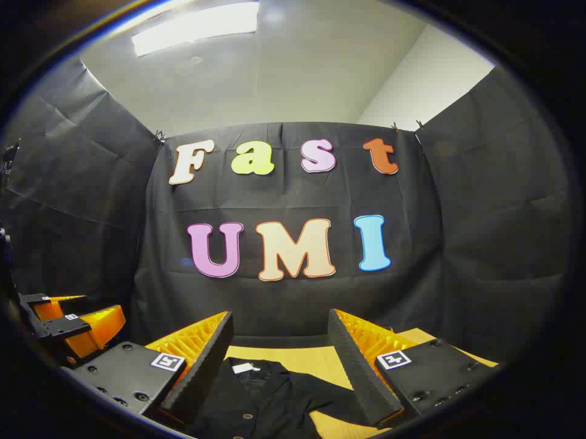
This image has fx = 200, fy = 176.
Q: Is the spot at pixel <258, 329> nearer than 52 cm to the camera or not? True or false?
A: False
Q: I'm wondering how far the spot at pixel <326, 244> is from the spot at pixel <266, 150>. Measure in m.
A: Approximately 0.677 m
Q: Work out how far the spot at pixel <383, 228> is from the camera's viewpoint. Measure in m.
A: Approximately 0.916 m
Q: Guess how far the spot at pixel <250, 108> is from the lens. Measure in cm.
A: Approximately 216.3 cm
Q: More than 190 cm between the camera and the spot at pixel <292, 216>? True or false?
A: False
